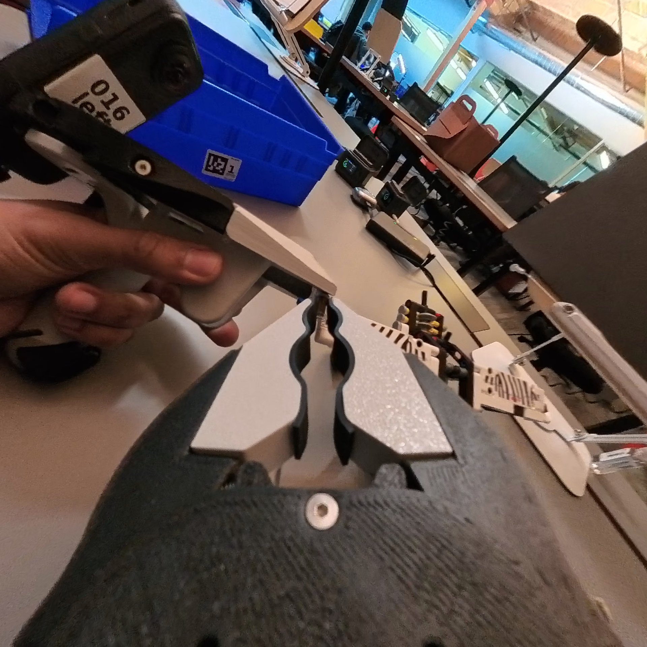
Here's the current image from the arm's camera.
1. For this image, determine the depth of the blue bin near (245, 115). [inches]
10.9 in
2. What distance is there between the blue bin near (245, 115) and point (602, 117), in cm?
691.8 cm
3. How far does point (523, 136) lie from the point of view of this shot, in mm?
4719 mm
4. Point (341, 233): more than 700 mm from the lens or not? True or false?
false
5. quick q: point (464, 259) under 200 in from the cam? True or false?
true
